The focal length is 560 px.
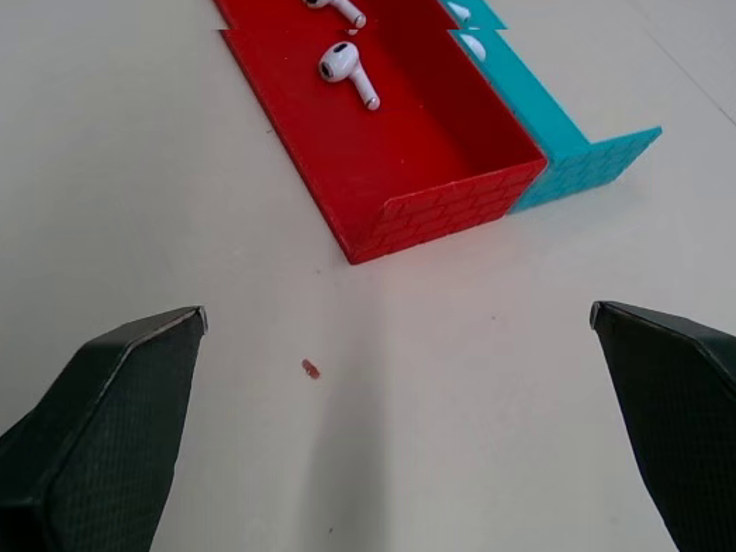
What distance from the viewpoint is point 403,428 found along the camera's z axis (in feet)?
0.59

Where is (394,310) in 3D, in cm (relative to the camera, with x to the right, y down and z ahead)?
(1.0, 1.2, 20.3)

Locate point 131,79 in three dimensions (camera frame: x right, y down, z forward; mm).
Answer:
(-96, -80, 222)

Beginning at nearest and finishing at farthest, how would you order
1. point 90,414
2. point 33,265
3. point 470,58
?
point 90,414 < point 33,265 < point 470,58

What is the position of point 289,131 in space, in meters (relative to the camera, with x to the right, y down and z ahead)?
(-0.033, -0.060, 0.230)

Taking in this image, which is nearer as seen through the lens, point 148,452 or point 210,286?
point 148,452

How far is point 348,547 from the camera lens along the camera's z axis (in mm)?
156

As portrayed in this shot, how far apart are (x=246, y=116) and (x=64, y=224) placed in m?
0.09

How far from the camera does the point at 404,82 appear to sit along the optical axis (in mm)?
272

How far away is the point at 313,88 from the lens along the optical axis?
25.0 cm

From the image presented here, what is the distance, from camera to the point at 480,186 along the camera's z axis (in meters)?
0.20

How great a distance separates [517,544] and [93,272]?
0.16m

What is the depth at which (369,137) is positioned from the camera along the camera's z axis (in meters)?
0.24

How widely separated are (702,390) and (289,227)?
0.526 ft

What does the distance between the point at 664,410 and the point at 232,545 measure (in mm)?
115

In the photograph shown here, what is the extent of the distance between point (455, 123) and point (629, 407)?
0.615ft

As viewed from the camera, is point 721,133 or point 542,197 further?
point 721,133

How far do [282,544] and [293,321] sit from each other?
0.225 ft

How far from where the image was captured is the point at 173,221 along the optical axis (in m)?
0.20

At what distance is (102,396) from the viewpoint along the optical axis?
0.07m

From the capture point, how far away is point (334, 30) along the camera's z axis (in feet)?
0.90

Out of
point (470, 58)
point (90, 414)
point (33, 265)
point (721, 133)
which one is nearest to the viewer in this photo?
point (90, 414)

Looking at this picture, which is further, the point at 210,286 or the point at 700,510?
the point at 210,286
